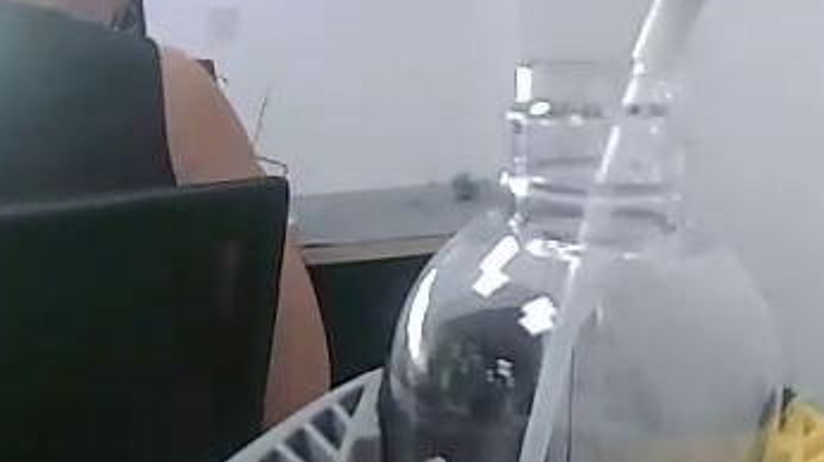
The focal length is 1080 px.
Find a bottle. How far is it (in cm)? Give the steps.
Position in the image: (672, 413)
Opposite edges: (384, 424), (772, 421)
Span in the image = sqrt((772 - 384)**2 + (424 - 421)**2) = 388 px
Real span ~ 4.2 cm
Depth = focal length * real span / span in the image = 1080 * 4.2 / 388 = 11.7 cm
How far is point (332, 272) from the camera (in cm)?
177.8
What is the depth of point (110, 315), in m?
0.589
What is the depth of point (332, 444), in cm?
12.3
